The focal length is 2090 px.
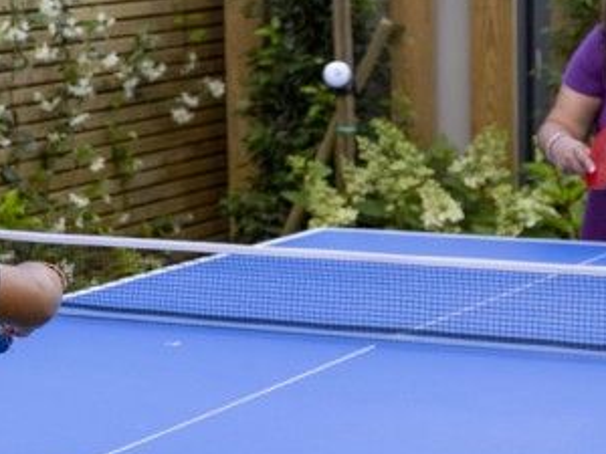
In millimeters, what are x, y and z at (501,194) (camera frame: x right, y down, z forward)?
(796, -130, 8403)

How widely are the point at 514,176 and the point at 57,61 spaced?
201 centimetres

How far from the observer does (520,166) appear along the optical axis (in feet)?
30.0

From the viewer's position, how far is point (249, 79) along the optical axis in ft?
31.1

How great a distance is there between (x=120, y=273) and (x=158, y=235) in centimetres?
79

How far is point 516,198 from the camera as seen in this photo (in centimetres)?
823

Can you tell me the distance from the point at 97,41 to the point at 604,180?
3587mm

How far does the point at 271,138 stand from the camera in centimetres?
937

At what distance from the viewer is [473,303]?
17.5 feet

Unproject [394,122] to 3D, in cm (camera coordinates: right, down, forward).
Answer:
(40, -46, 918)

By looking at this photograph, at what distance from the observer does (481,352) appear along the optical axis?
4765mm

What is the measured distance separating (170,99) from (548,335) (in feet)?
16.5

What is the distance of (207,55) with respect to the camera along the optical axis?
32.6 ft

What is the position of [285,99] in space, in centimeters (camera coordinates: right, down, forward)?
(-8, -57, 938)

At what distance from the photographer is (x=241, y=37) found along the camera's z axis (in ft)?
31.7

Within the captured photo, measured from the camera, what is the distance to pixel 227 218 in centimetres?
1004
